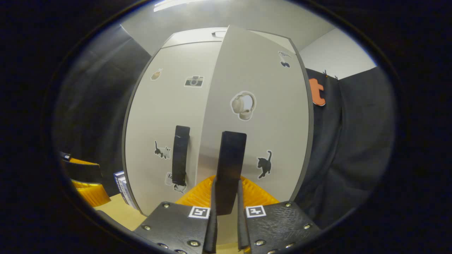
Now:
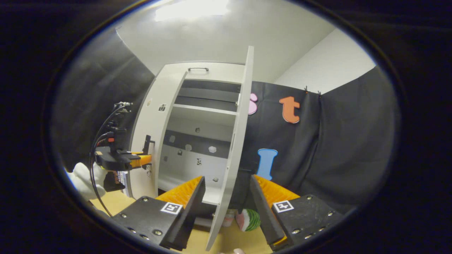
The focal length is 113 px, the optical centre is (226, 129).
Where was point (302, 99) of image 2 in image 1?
[324, 82]
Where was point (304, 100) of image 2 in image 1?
[326, 83]
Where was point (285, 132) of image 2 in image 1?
[314, 115]
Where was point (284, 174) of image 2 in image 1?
[314, 159]
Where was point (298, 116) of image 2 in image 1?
[324, 99]
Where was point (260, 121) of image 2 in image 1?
hidden
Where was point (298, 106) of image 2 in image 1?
[322, 88]
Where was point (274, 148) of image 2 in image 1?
hidden
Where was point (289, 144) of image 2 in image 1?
[318, 128]
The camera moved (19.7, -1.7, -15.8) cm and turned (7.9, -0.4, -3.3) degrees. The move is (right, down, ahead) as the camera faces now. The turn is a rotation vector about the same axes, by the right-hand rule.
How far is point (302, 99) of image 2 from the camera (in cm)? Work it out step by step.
Same point in image 1: (324, 82)
Lens distortion: too large to triangulate
Depth by eye ≈ 83.6 cm
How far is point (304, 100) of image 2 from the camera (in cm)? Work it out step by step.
Same point in image 1: (326, 83)
Lens distortion: too large to triangulate
Depth by eye ≈ 83.1 cm
